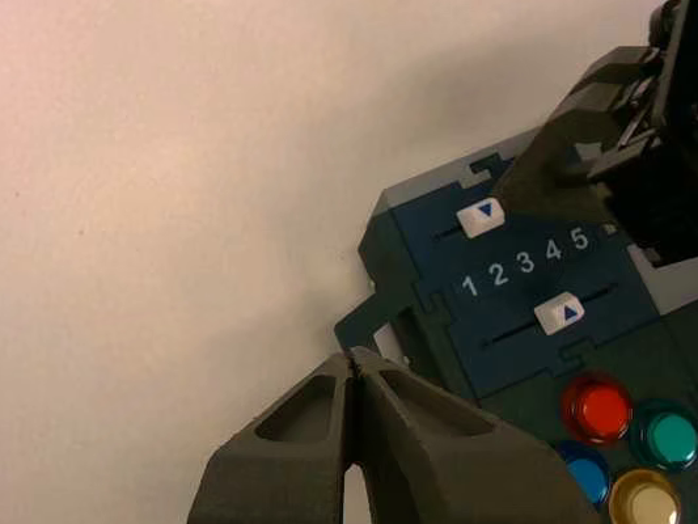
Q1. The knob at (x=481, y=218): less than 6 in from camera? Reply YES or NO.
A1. NO

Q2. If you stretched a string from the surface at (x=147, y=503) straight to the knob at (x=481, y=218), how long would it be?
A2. 10 in

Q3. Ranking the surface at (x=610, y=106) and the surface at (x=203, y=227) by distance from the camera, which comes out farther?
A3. the surface at (x=203, y=227)

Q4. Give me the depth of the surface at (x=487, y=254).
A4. 11 in

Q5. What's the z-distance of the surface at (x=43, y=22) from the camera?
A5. 15 in

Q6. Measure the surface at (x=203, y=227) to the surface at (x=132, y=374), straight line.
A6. 4 in

